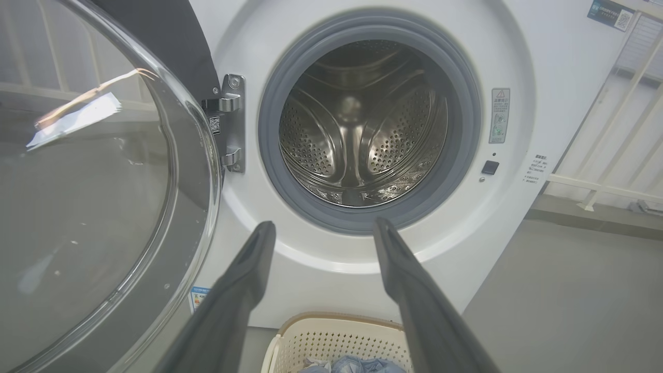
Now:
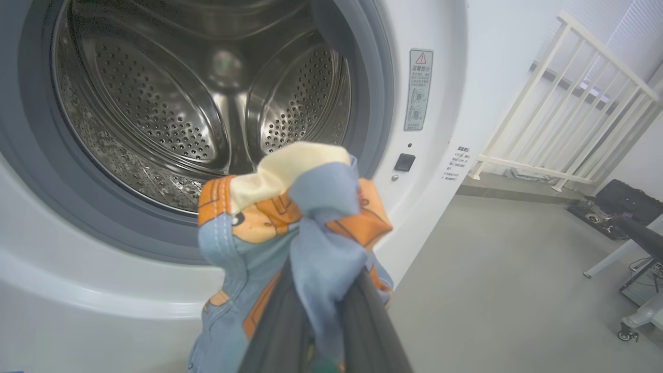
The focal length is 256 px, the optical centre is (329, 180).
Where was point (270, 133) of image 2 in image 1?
[375, 155]
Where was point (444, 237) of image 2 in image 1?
[547, 267]
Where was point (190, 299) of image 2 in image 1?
[330, 258]
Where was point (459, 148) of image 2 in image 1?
[536, 156]
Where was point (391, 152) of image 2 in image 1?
[478, 159]
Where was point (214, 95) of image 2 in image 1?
[340, 128]
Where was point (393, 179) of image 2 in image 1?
[481, 180]
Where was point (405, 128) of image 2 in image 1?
[490, 141]
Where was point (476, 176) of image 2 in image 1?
[589, 207]
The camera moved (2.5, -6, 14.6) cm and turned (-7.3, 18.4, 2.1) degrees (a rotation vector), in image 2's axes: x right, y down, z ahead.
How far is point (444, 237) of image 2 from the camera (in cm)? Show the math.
In image 1: (547, 267)
Lens distortion: too large to triangulate
Estimated depth ≈ 100.3 cm
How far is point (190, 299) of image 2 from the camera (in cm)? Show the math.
In image 1: (330, 258)
Lens distortion: small
Without the rotation = (330, 258) rotated by (7.3, -18.4, -2.1) degrees = (249, 228)
Parallax in y = 228 − 299 = -71 px
Pixels from centre = 228 − 180 = 48 px
Depth = (focal length × move down − pixels from centre × move ahead) ÷ parallax = (256 × (-6) − 48 × 14.6) ÷ (-71) = (-1536 − 700.8) ÷ (-71) = -2236.8 ÷ (-71) = 31.5 cm
